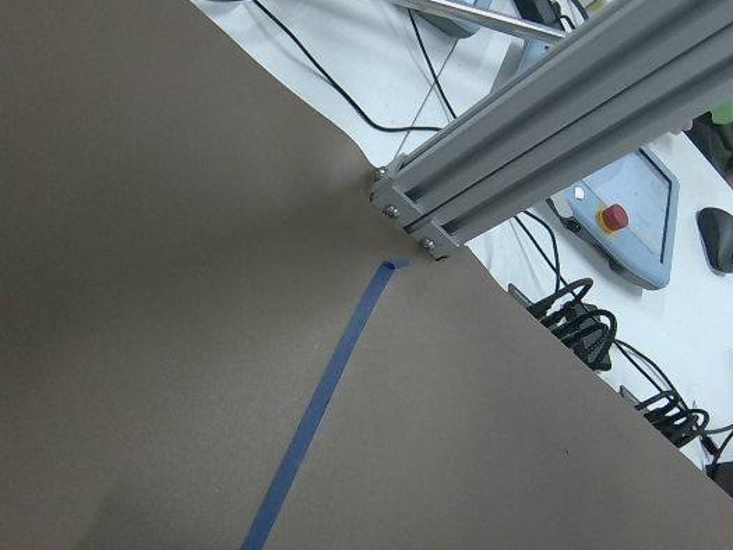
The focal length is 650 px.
Query: Can you measure the point at (665, 268) to the point at (568, 80)? Answer in mm.
Result: about 555 mm
Query: Which is more close to camera, the point at (702, 271) or the point at (497, 166)?
Result: the point at (497, 166)
Query: For the point at (338, 87) and the point at (231, 462), how much farther from the camera is the first? Answer in mm.
Result: about 310 mm
Query: depth of the point at (109, 263)
Answer in mm.
Result: about 300 mm
Query: depth from camera for the point at (665, 268)
Answer in mm.
Result: about 797 mm
Query: Is it more than 400 mm from the camera to the point at (568, 80)?
Result: no
Query: The point at (231, 462) to the point at (702, 271), how far? Answer in mm.
Result: about 843 mm
